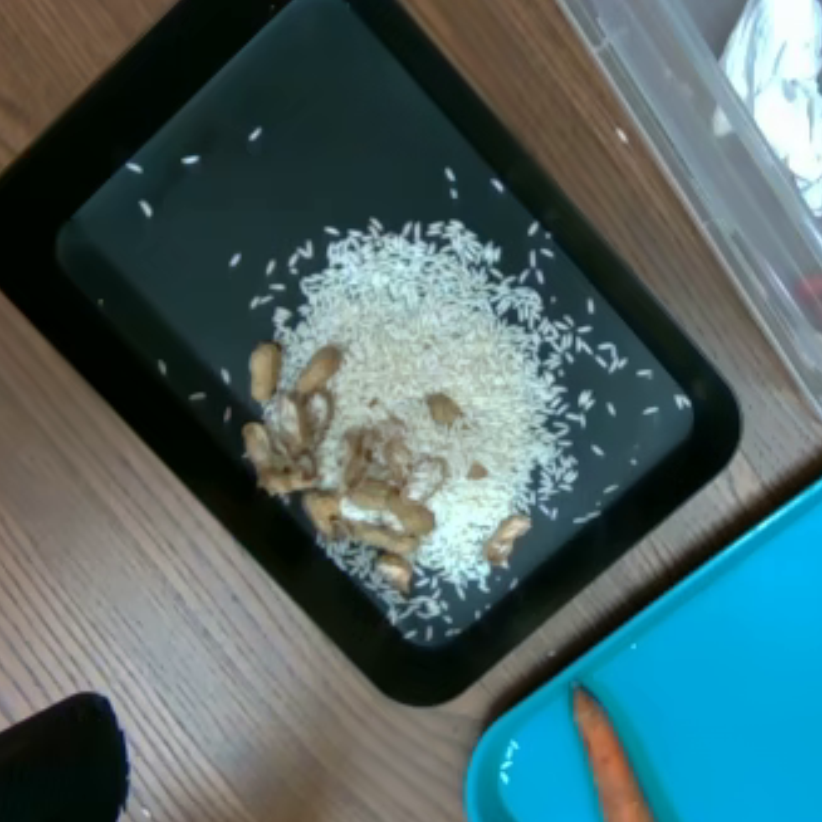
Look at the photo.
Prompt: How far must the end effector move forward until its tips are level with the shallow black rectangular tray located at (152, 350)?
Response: 26.6 centimeters

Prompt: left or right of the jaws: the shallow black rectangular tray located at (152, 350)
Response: left

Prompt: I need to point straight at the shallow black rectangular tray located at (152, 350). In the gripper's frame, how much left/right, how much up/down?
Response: 15.8 centimeters left, then 4.4 centimeters down

